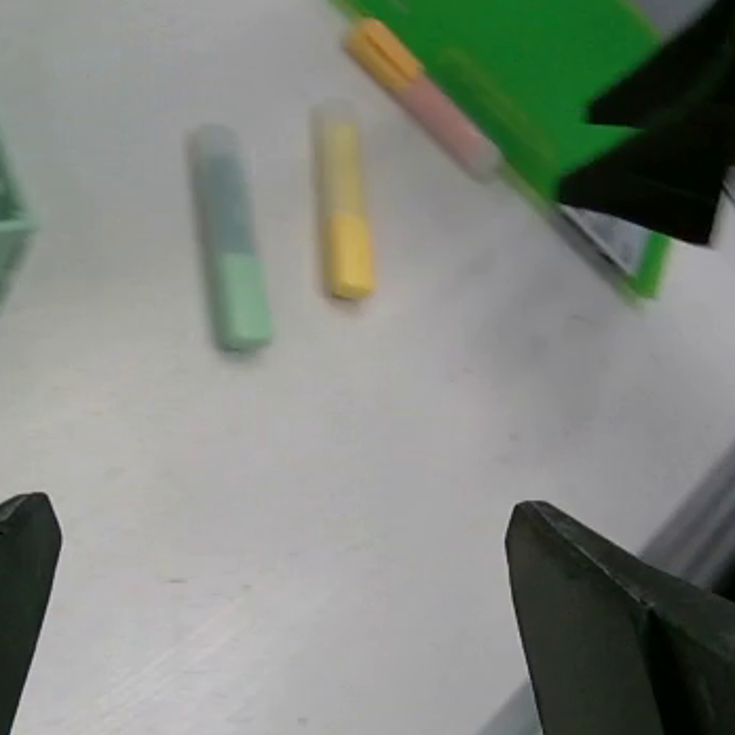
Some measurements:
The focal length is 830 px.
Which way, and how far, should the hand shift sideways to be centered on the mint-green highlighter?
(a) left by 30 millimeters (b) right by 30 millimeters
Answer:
a
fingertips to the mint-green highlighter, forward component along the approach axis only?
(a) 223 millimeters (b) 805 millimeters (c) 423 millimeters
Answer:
a
